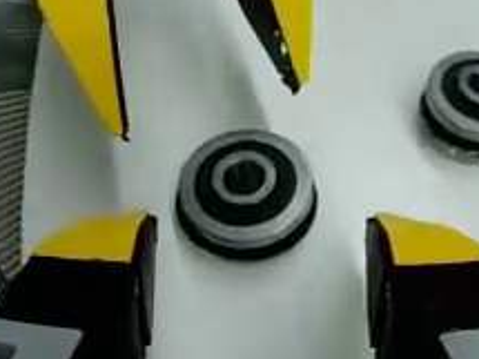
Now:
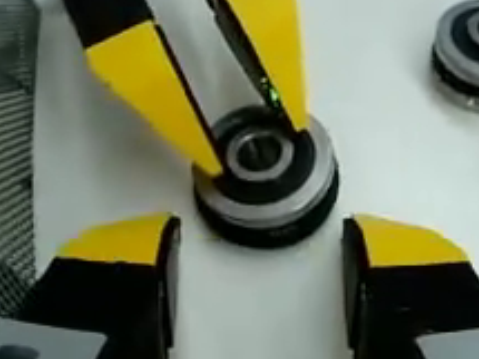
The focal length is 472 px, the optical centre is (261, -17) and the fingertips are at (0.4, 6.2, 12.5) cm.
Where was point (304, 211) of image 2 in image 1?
[283, 235]
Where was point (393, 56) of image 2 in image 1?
[384, 95]
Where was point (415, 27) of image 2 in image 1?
[408, 70]
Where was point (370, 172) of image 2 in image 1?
[351, 204]
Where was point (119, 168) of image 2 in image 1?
[110, 177]
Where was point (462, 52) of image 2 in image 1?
[450, 103]
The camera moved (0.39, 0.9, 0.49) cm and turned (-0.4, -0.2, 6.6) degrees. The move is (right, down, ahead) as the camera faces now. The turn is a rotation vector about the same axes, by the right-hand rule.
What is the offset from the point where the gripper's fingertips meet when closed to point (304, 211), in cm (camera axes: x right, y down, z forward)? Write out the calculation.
In image 1: (283, 235)
Lens distortion: too large to triangulate
Depth: about 11.7 cm
Right of the camera: about 1.2 cm
Down from the camera: about 6.2 cm
From the fingertips = (right, down, depth) - fingertips = (1.2, 6.2, 11.7) - (0.4, 6.2, 12.5) = (0.8, 0.0, -0.8) cm
Between the fingers? yes
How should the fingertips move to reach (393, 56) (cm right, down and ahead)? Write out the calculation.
In image 1: (384, 95)
Lens distortion: small
Corrected for the turn = (384, 95) rotated by (0.4, 0.2, -6.6) degrees = (397, 77)
Parallax in y = 77 - 56 = 21 px
Pixels from centre = 77 - (-17) = 94 px
Depth = (focal length * move down - pixels from centre * move ahead) / parallax = (472 * 0.9 - 94 * 0.49) / 21 = (424.8 - 46.06) / 21 = 378.74 / 21 = 18.0 cm
Right of the camera: about 5.2 cm
Down from the camera: about 2.9 cm
From the fingertips = (right, down, depth) - fingertips = (5.2, 2.9, 18.0) - (0.4, 6.2, 12.5) = (4.8, -3.3, 5.5) cm
Between the fingers? no
